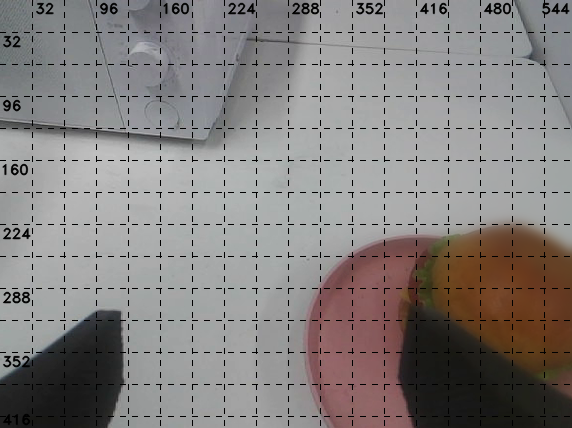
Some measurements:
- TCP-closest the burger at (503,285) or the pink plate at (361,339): burger
